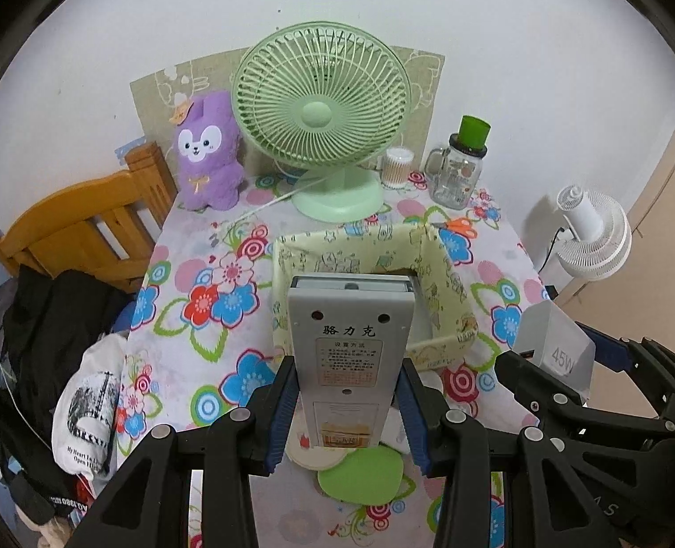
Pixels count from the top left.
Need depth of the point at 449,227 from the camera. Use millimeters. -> roughly 466 millimetres
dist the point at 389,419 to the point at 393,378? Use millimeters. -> roughly 190 millimetres
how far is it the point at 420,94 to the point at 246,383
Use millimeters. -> roughly 576 millimetres
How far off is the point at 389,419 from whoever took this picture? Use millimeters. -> roughly 256 millimetres
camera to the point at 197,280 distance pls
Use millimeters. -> roughly 386 millimetres
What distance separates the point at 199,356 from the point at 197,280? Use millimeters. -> roughly 128 millimetres
